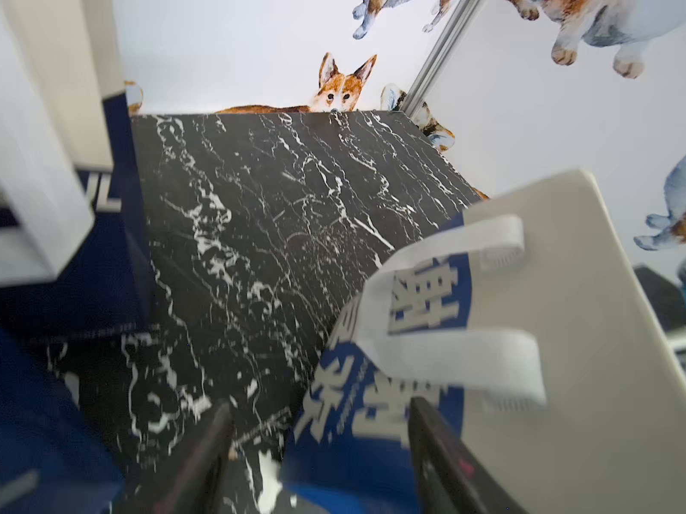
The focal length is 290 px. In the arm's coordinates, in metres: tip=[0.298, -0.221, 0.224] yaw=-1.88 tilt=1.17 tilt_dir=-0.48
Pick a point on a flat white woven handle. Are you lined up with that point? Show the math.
Flat white woven handle: pixel (445, 356)
Going straight down, the gripper lands at: (236, 463)
Error right in the picture ≈ 0.079 m
Error up in the picture ≈ 0.035 m
Picture right, in the arm's axes = (cos(yaw), sin(yaw)) = (cos(-1.88), sin(-1.88)) = (-0.304, -0.953)
Picture up, in the arm's axes = (-sin(yaw), cos(yaw)) = (0.953, -0.304)
Move = error right × picture right + error up × picture up = 0.079 × (-0.304, -0.953) + 0.035 × (0.953, -0.304) = (0.009, -0.086) m
Goal = tip + move = (0.298, -0.221) + (0.009, -0.086) = (0.307, -0.307) m
Length of the move = √(0.009² + (-0.086)²) = 0.086 m
Lined up (within 0.02 m)? 0.086 ≥ 0.02, so no
